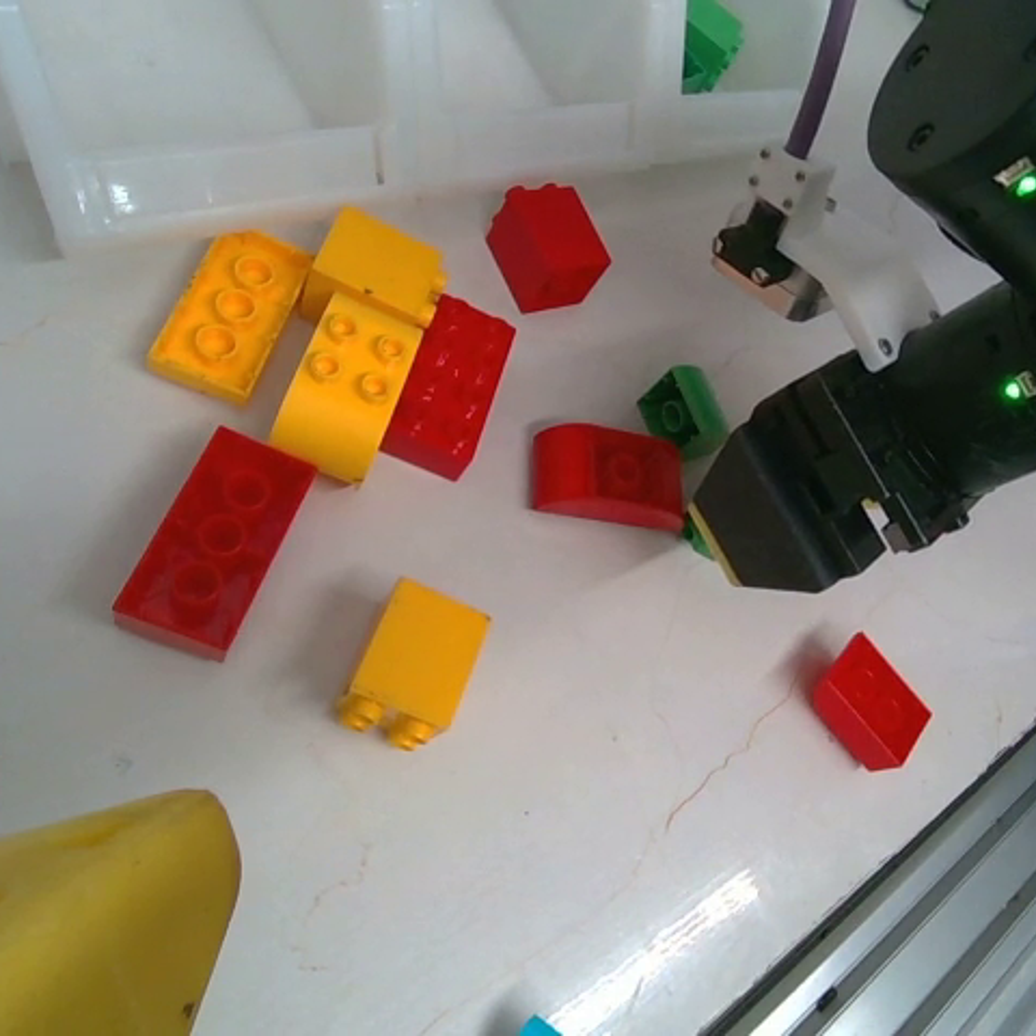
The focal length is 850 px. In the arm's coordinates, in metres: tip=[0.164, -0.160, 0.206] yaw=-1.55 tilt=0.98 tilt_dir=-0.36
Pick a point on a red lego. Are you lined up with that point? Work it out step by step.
Red lego: pixel (188, 594)
Going straight down, the gripper lands at: (338, 878)
Error right in the image ≈ -0.055 m
Error up in the image ≈ 0.073 m
Image right, in the arm's axes = (cos(yaw), sin(yaw)) = (cos(-1.55), sin(-1.55)) = (0.021, -1.000)
Image up, in the arm's axes = (-sin(yaw), cos(yaw)) = (1.000, 0.021)
Move = error right × image right + error up × image up = -0.055 × (0.021, -1.000) + 0.073 × (1.000, 0.021) = (0.072, 0.057) m
New position = tip + move = (0.164, -0.160) + (0.072, 0.057) = (0.236, -0.103) m
Distance to move = √(0.072² + 0.057²) = 0.092 m
Lined up (within 0.02 m)? 0.092 ≥ 0.02, so no
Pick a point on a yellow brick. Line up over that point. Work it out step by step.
Yellow brick: pixel (216, 339)
Going straight down, the gripper lands at: (338, 878)
Error right in the image ≈ -0.065 m
Error up in the image ≈ 0.163 m
Image right, in the arm's axes = (cos(yaw), sin(yaw)) = (cos(-1.55), sin(-1.55)) = (0.021, -1.000)
Image up, in the arm's axes = (-sin(yaw), cos(yaw)) = (1.000, 0.021)
Move = error right × image right + error up × image up = -0.065 × (0.021, -1.000) + 0.163 × (1.000, 0.021) = (0.162, 0.068) m
New position = tip + move = (0.164, -0.160) + (0.162, 0.068) = (0.326, -0.092) m
Distance to move = √(0.162² + 0.068²) = 0.176 m
Lined up before the move (within 0.02 m)? 0.176 ≥ 0.02, so no
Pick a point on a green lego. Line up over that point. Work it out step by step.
Green lego: pixel (680, 415)
Going straight down, the gripper lands at: (338, 878)
Error right in the image ≈ 0.109 m
Error up in the image ≈ 0.178 m
Image right, in the arm's axes = (cos(yaw), sin(yaw)) = (cos(-1.55), sin(-1.55)) = (0.021, -1.000)
Image up, in the arm's axes = (-sin(yaw), cos(yaw)) = (1.000, 0.021)
Move = error right × image right + error up × image up = 0.109 × (0.021, -1.000) + 0.178 × (1.000, 0.021) = (0.180, -0.105) m
New position = tip + move = (0.164, -0.160) + (0.180, -0.105) = (0.344, -0.265) m
Distance to move = √(0.180² + (-0.105)²) = 0.208 m
Lined up before the move (within 0.02 m)? 0.208 ≥ 0.02, so no
